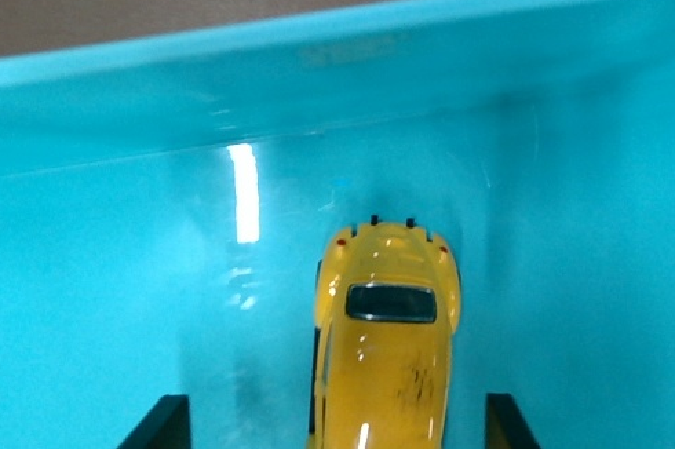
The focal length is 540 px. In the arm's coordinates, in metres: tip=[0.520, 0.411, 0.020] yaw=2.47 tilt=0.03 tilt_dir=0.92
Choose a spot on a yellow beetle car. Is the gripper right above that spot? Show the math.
Yellow beetle car: pixel (382, 372)
Where the gripper would land: (338, 407)
Gap right in the image ≈ 0.014 m
Gap up in the image ≈ 0.024 m
Image right, in the arm's axes = (cos(yaw), sin(yaw)) = (cos(2.47), sin(2.47)) = (-0.783, 0.622)
Image up, in the arm's axes = (-sin(yaw), cos(yaw)) = (-0.622, -0.783)
Move = gap right × image right + gap up × image up = 0.014 × (-0.783, 0.622) + 0.024 × (-0.622, -0.783) = (-0.026, -0.010) m
New position = tip + move = (0.520, 0.411) + (-0.026, -0.010) = (0.494, 0.401) m
Length of the move = √((-0.026)² + (-0.010)²) = 0.028 m
Lined up (within 0.02 m)? 0.028 ≥ 0.02, so no
